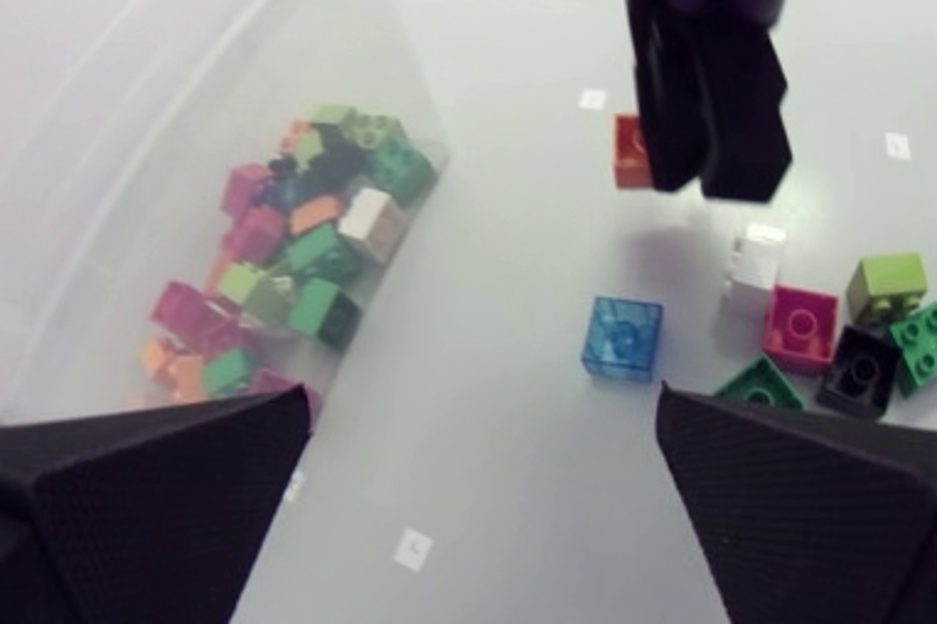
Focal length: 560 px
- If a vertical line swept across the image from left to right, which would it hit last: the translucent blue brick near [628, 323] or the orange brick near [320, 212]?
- the translucent blue brick
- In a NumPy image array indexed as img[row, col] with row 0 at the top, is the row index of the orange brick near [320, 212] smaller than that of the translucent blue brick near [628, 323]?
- yes
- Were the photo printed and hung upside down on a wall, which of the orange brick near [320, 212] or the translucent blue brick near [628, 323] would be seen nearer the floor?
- the orange brick
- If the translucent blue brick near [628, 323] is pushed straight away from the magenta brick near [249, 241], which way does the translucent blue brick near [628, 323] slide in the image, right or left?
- right
